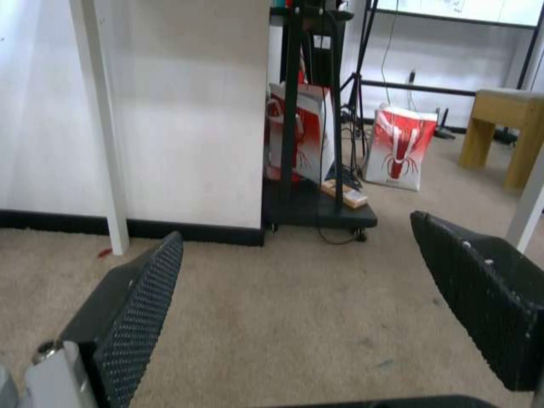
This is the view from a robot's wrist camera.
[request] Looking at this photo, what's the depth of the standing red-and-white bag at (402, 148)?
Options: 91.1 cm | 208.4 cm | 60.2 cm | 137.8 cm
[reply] 137.8 cm
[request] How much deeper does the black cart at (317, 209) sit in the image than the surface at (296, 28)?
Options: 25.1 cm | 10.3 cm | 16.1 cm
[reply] 16.1 cm
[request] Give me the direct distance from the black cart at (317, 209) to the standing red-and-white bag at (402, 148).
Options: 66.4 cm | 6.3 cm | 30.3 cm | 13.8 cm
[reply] 66.4 cm
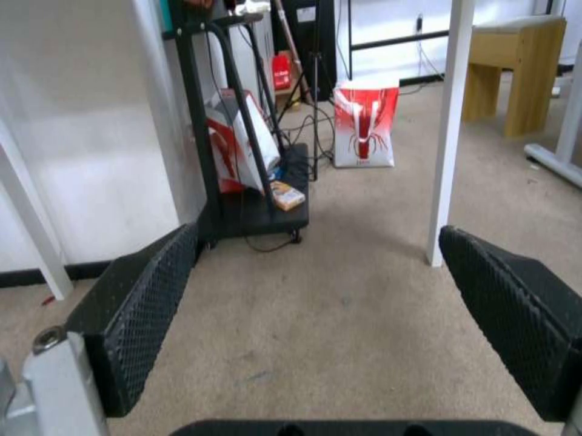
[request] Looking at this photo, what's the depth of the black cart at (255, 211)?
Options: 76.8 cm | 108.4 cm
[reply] 108.4 cm
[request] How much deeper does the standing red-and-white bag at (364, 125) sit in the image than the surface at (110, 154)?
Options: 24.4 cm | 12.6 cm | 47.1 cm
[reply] 47.1 cm
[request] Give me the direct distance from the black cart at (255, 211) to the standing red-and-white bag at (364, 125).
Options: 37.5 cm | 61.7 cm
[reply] 61.7 cm
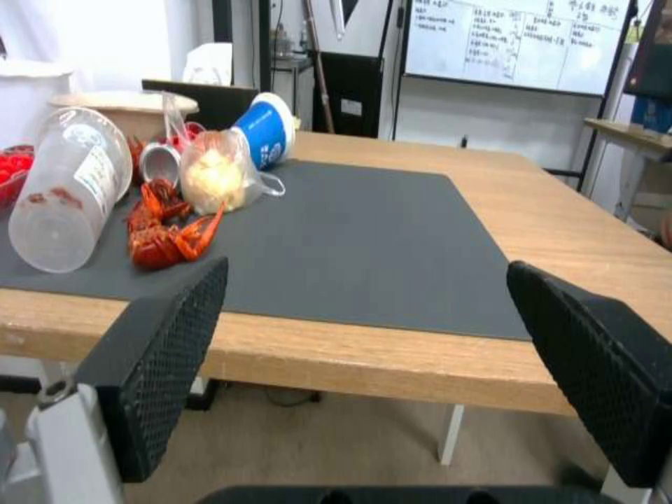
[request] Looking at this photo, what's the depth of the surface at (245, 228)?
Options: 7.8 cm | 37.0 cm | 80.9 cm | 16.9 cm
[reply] 37.0 cm
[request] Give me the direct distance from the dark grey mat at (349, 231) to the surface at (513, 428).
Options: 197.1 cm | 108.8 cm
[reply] 108.8 cm
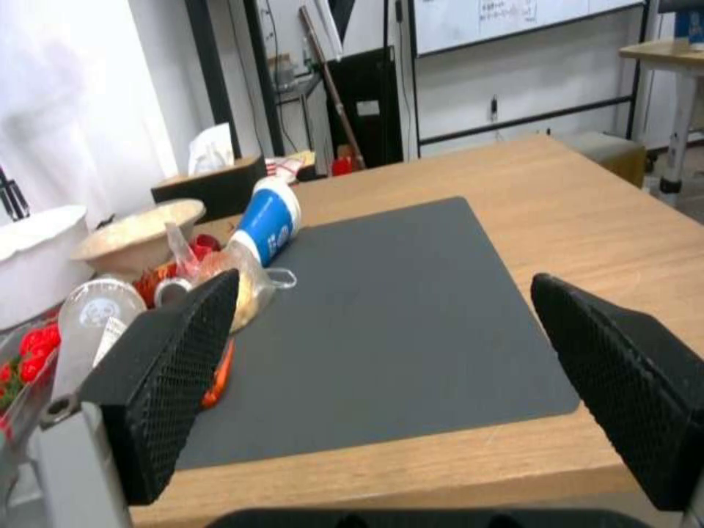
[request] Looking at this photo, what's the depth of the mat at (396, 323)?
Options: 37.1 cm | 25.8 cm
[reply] 37.1 cm
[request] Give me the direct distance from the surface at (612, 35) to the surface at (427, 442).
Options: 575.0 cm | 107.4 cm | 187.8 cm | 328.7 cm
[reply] 328.7 cm
